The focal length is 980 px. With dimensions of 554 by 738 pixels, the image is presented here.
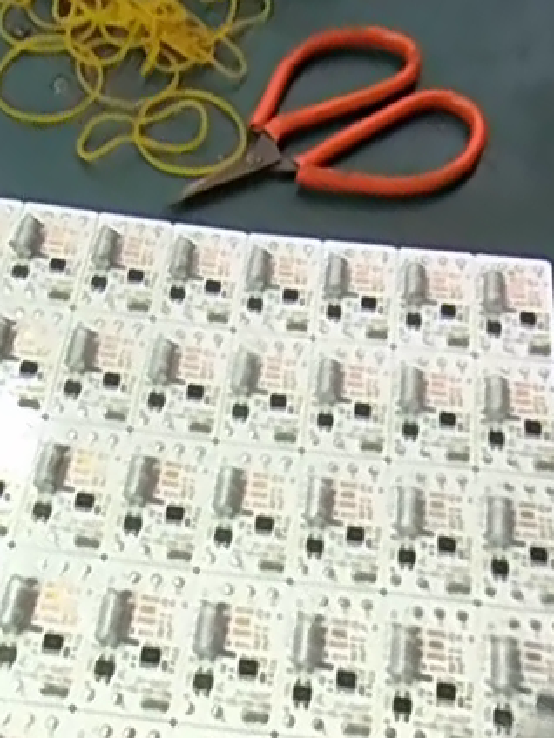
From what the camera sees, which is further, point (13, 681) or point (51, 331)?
point (51, 331)

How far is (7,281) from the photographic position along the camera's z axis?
31.1 cm

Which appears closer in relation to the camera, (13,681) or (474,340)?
(13,681)

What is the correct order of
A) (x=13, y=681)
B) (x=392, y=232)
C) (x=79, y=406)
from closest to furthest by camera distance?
(x=13, y=681) < (x=79, y=406) < (x=392, y=232)

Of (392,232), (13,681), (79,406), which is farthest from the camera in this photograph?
(392,232)

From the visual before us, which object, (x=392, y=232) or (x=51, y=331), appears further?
(x=392, y=232)

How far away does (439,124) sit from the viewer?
359 mm

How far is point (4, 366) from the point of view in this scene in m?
0.295

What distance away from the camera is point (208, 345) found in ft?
1.012

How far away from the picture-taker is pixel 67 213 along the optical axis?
0.328 metres

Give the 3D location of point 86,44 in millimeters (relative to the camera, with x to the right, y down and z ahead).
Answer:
(-73, -125, 372)

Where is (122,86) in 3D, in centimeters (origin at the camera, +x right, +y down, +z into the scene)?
(-5.8, -10.6, 36.2)

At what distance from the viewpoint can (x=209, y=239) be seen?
0.330m

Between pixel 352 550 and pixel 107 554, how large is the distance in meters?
0.068

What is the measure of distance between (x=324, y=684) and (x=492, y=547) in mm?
61

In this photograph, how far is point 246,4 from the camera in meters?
0.392

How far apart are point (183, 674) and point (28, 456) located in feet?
0.249

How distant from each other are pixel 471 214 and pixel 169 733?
0.198m

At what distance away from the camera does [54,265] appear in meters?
0.316

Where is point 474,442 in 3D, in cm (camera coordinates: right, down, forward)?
(5.9, 2.2, 29.3)

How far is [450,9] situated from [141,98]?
134mm

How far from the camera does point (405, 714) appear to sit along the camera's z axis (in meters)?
0.251

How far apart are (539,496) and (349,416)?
60 mm
